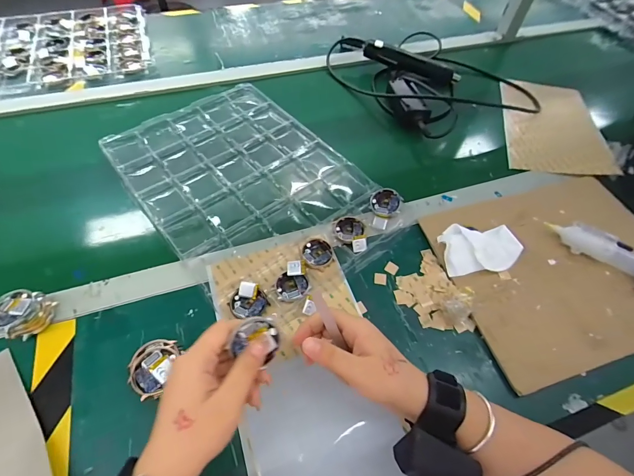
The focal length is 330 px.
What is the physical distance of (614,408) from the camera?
365mm

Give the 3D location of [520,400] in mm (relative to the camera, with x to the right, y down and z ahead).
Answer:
(223, 178, 365)

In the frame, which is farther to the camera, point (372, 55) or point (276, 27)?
point (276, 27)

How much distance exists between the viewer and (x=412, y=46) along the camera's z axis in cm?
77.5

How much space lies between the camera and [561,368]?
1.261ft

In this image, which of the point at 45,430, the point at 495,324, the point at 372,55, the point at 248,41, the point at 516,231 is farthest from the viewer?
the point at 248,41

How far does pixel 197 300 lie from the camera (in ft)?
1.362

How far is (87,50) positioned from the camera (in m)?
0.707

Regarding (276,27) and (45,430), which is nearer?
(45,430)

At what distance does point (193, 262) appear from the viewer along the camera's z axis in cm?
43.8

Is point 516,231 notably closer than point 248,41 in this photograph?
Yes

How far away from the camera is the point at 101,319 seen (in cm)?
39.6

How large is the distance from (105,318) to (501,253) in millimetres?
509

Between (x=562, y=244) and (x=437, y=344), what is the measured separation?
0.809 feet

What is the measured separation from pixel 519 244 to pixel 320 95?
1.790 ft

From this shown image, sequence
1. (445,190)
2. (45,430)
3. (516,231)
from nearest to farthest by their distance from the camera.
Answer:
(45,430) → (516,231) → (445,190)

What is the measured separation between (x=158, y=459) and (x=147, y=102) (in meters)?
0.623

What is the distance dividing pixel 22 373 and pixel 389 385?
0.387m

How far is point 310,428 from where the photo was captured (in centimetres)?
34.5

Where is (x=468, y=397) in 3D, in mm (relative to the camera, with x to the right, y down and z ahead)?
(144, 151, 316)

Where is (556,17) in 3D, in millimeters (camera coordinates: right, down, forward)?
(761, -703, 1057)

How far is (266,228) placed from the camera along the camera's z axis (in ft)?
1.559

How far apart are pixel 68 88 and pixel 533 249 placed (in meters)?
0.857
